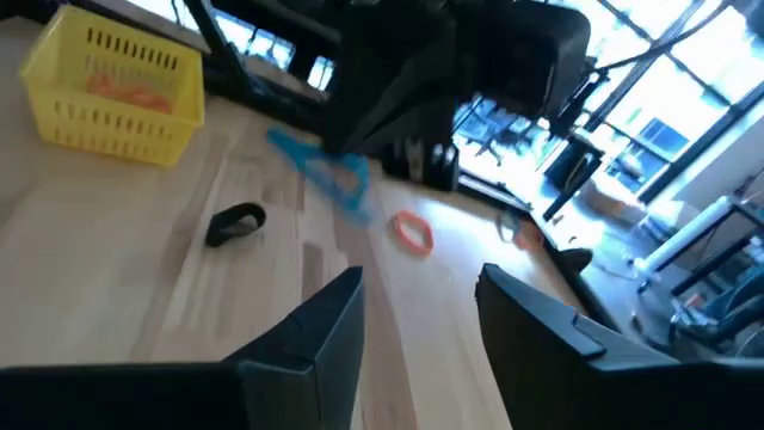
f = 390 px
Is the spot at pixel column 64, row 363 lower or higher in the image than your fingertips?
Lower
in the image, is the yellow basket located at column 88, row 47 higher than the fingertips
Yep
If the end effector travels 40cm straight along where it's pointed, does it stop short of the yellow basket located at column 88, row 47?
Nope
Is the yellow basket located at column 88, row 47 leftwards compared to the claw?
Yep
